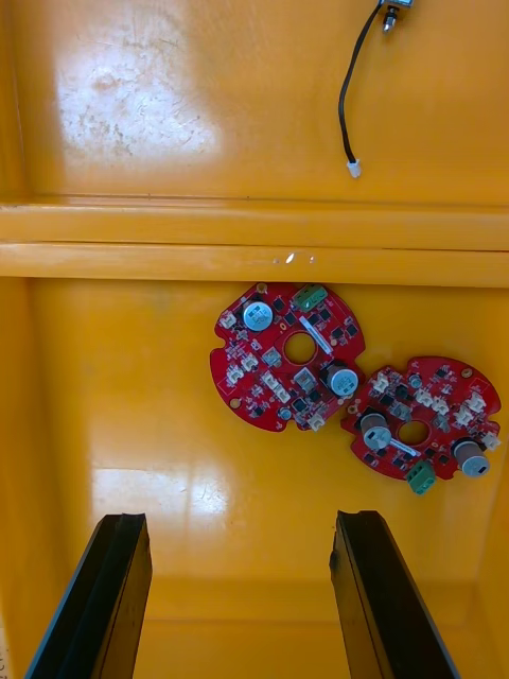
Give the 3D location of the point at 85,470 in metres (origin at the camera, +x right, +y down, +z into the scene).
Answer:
(-0.108, 0.095, 0.280)

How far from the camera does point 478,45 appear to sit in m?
0.211

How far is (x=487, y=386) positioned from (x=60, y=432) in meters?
0.269

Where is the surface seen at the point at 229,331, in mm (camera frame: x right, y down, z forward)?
(-9, 1, 241)

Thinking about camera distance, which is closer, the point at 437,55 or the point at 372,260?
the point at 372,260

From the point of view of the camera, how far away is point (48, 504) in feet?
0.905

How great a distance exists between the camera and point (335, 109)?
0.721 ft

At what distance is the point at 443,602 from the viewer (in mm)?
309

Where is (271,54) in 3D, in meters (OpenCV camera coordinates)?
(0.014, -0.142, 0.213)

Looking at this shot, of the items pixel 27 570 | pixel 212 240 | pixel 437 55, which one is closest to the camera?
pixel 212 240

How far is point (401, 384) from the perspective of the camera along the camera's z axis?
0.816 feet

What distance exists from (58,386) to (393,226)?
21.7 cm

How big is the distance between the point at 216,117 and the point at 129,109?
4.7 cm

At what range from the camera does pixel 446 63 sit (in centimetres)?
21.3

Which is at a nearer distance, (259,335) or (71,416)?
(259,335)

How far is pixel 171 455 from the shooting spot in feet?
0.904

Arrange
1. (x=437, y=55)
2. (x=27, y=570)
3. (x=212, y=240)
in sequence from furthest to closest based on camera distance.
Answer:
(x=27, y=570), (x=437, y=55), (x=212, y=240)

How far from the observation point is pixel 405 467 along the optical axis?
273mm

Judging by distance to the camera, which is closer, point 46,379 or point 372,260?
point 372,260

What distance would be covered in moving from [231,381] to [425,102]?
0.610 feet

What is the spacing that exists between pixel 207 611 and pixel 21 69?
375mm

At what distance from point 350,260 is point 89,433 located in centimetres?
20.0

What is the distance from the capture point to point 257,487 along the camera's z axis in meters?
0.282
